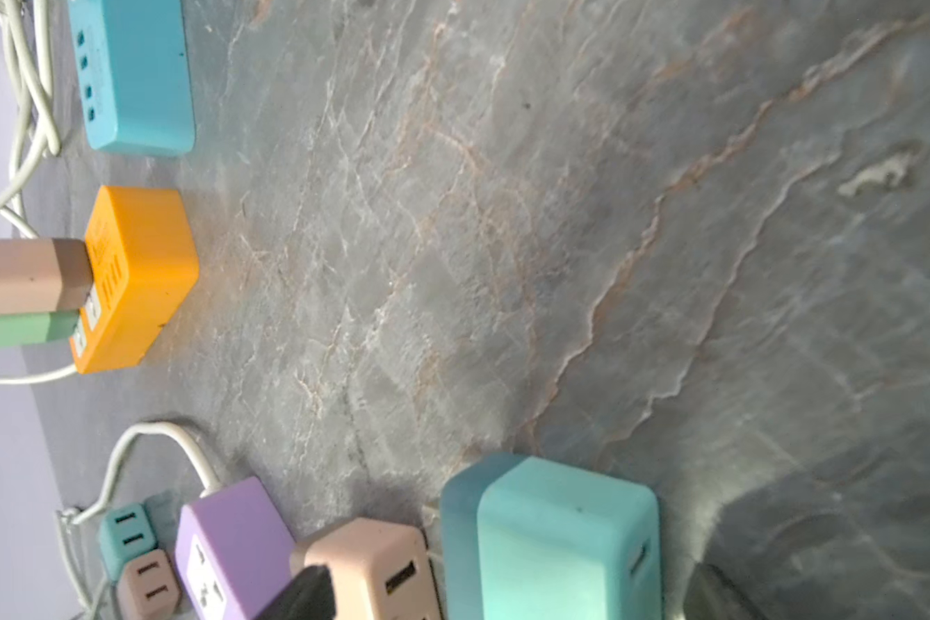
**Question:** If the teal plug at pixel (555,588) were turned to face the pink plug at pixel (374,595), would it be facing to the right or left in the photo?
**Answer:** Left.

**Question:** Adding atmospheric haze in post, where far objects fade toward gray, which of the pink plug at pixel (374,595) or the teal plug at pixel (555,588) would fade more toward gray?
**Answer:** The pink plug.

**Question:** Is the teal plug at pixel (555,588)'s center x pixel coordinate less than the pink plug at pixel (374,595)'s?
**Answer:** No.

